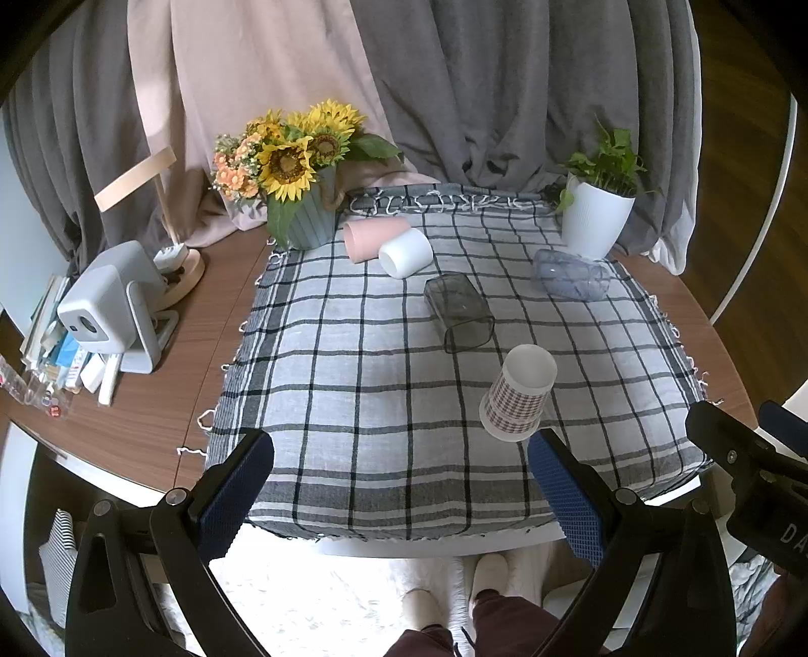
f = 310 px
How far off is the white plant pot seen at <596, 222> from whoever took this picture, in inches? 17.7 in
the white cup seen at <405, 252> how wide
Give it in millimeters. 82 mm
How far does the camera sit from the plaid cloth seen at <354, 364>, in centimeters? 38.6 cm
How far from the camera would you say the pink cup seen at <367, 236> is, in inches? 18.6 in
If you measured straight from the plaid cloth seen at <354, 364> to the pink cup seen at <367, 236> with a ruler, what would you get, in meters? 0.214 m
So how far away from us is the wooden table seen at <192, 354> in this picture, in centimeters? 41.8 cm
